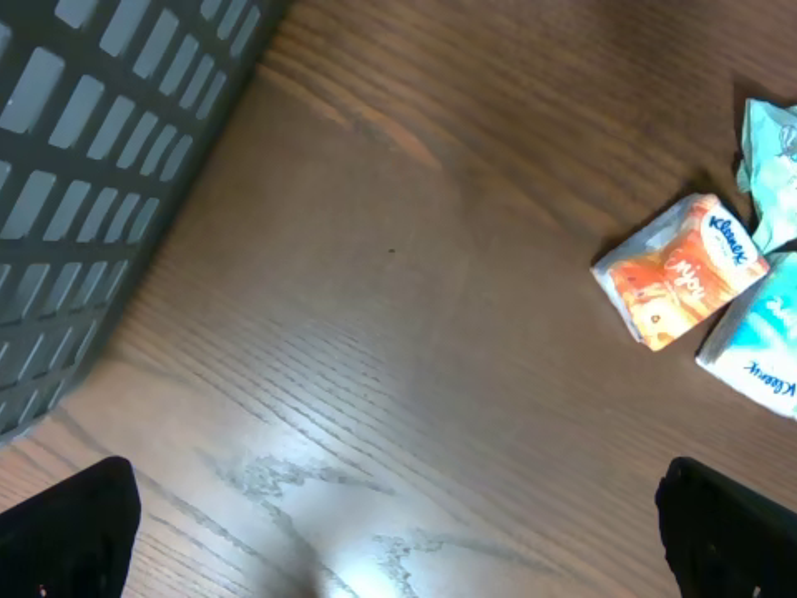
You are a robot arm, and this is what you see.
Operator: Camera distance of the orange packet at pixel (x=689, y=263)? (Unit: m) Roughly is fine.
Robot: 0.27 m.
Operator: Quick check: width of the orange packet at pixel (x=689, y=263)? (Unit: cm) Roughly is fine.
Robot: About 7 cm, judging by the image.
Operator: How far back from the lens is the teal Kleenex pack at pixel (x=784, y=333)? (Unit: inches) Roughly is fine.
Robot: 11 in.
